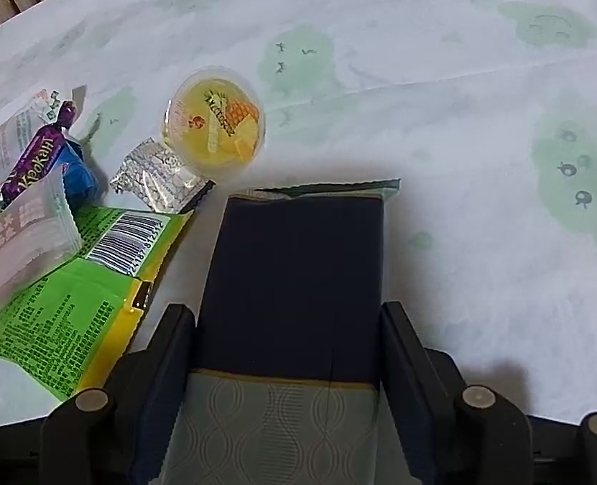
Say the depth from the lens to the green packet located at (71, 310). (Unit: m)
I'd estimate 0.144 m.
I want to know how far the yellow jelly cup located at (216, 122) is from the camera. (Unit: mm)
About 177 mm.
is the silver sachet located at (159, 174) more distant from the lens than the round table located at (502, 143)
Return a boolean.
True
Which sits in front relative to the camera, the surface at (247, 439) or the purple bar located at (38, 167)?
The surface at (247, 439), by the look of it.
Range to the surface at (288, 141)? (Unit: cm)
Looks like 18.9 cm.
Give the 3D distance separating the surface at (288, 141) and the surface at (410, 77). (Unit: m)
Straight line: 0.068 m.
